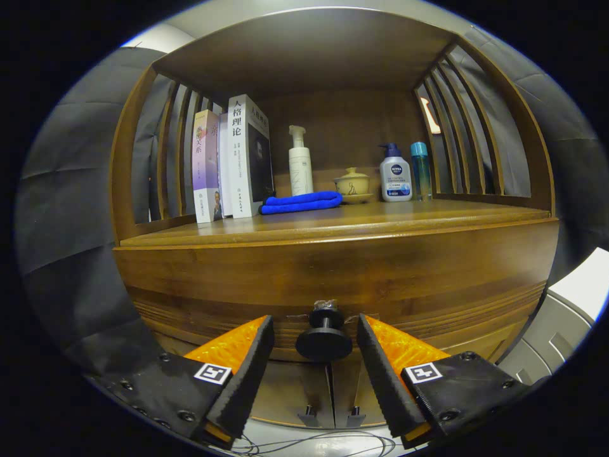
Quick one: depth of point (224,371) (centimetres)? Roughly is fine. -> 6
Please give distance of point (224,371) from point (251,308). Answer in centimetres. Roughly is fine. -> 11
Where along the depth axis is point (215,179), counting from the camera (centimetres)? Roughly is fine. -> 34
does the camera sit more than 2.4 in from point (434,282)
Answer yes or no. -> Yes.
